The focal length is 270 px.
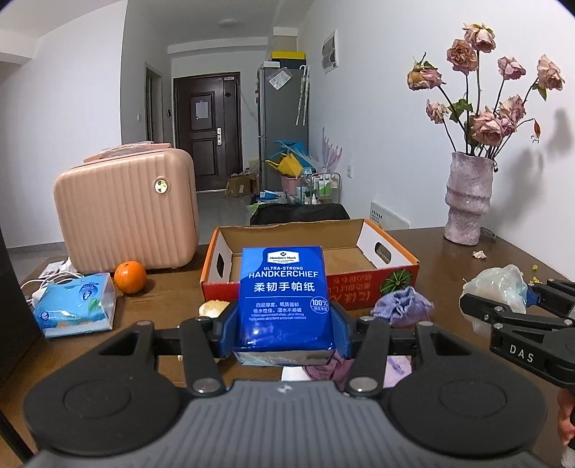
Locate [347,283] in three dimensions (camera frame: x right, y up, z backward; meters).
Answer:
(0.087, -0.061, -0.374)

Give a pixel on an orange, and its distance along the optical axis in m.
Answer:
[130, 276], 0.419 m

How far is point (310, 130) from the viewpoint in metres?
2.842

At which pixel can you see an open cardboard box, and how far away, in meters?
(392, 281), 0.387 meters

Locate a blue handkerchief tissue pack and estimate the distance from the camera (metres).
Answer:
(284, 299), 0.142 metres

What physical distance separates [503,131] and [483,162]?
146mm

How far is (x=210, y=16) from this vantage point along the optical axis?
249.8 cm

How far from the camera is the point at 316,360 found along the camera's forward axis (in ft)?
0.445

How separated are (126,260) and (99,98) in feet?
8.431

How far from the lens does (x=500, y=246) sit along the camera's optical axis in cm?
60.2

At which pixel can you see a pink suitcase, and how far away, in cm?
[126,212], 44.2 cm

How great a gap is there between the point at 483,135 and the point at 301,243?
458 millimetres

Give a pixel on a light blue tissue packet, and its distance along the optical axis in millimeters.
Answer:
(77, 306), 307 millimeters

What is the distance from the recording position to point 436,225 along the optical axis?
103.3cm

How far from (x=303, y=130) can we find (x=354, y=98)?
1.329 meters

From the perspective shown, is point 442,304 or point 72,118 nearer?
point 442,304

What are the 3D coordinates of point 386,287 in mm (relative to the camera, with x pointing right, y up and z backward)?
(155, -72, -391)

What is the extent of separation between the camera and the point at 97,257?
45.7 centimetres

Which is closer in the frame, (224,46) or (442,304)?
(442,304)

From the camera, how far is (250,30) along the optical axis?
10.296 ft

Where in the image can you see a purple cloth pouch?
(404, 306)

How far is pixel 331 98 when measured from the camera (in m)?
2.107

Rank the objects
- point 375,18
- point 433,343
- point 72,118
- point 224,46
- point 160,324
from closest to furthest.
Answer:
point 433,343
point 160,324
point 375,18
point 72,118
point 224,46
